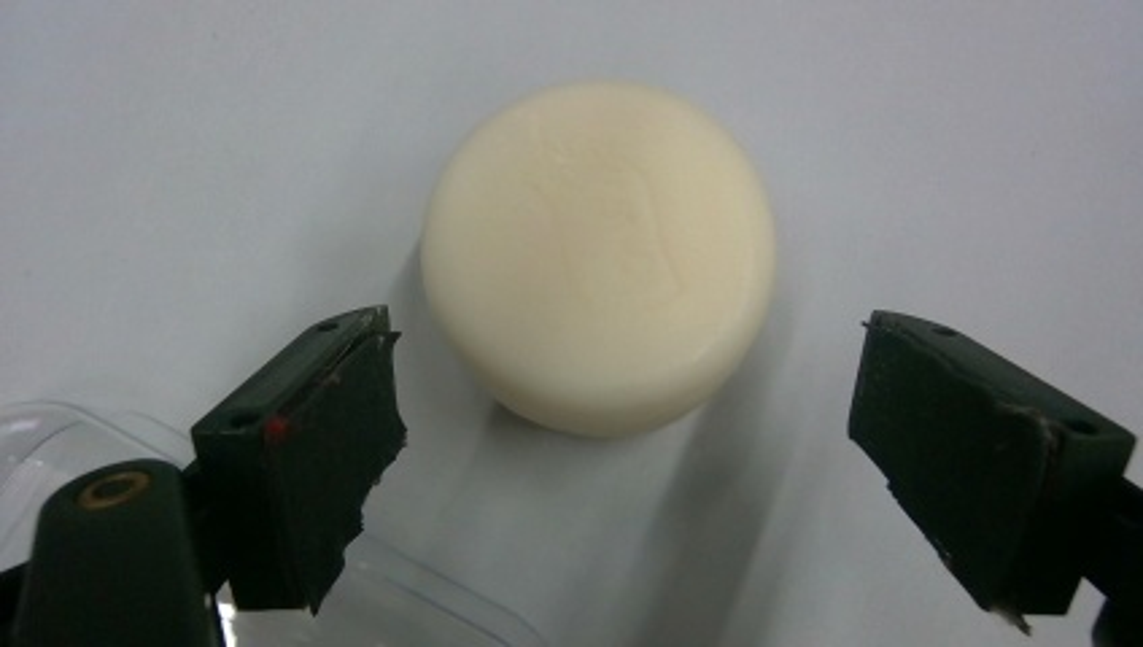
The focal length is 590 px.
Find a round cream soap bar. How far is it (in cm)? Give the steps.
Location: (602, 257)
Edges: (501, 114), (706, 398)
Apparent size = √((706 − 501)² + (398 − 114)²) = 350 px
Real size ≈ 6.3 cm
Distance from the camera = focal length × real size / apparent size = 590 × 6.3 / 350 = 10.6 cm
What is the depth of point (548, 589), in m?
0.12
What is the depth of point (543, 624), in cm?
11.9
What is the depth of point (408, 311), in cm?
13.7
